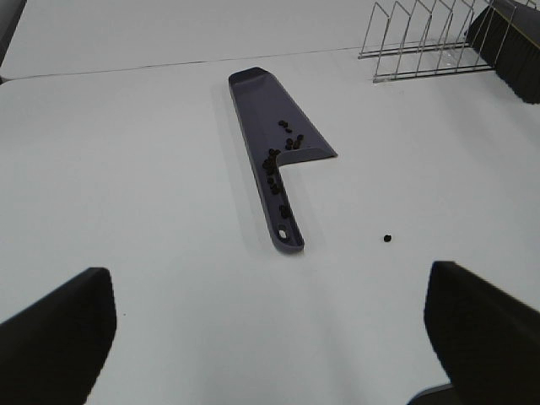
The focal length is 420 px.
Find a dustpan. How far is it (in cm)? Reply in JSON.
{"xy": [257, 96], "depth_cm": 59.5}
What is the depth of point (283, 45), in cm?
68.7
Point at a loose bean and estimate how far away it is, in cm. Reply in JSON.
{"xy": [387, 239], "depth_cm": 44.0}
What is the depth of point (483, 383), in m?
0.09
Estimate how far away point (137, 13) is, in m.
0.74
